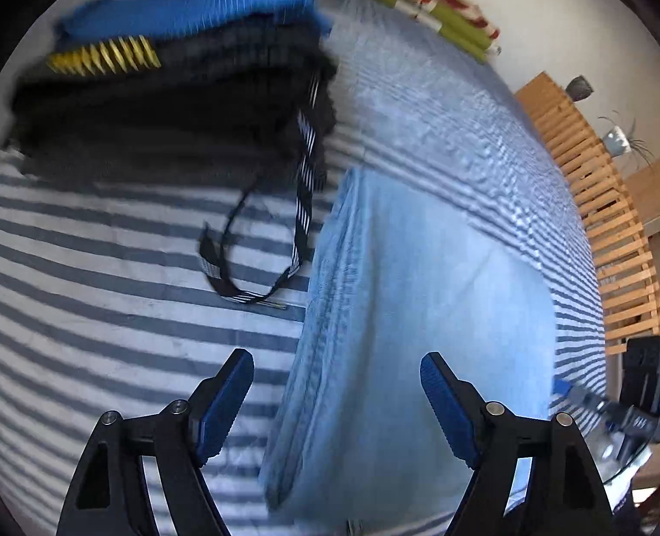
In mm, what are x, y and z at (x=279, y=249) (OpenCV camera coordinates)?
(-35, -13, 182)

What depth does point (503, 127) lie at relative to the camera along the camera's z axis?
0.517 metres

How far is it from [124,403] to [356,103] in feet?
1.223

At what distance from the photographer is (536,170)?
1.724 ft

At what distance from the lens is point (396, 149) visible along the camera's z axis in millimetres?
278

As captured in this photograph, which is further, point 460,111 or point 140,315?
point 460,111

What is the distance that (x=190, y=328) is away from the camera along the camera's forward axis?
14.4 centimetres

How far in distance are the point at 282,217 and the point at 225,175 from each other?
5.7 cm

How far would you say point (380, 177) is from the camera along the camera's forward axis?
0.244 m

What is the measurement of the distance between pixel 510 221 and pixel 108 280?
0.486 meters

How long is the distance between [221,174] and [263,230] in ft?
0.188

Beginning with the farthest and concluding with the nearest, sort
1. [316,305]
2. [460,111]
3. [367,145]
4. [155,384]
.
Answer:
[460,111] → [367,145] → [316,305] → [155,384]

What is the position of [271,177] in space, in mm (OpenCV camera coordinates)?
(-46, -71, 197)

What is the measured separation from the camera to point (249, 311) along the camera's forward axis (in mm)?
162

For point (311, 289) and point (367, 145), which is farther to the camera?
point (367, 145)

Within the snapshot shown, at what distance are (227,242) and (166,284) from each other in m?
0.051

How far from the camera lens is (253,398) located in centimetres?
14.4

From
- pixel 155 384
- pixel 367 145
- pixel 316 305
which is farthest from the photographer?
pixel 367 145

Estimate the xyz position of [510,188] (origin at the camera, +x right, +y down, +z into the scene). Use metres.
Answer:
(0.325, -0.148, 0.386)

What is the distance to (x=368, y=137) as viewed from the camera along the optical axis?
0.267m

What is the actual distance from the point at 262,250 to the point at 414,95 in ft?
1.231

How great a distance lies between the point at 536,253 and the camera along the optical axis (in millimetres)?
359
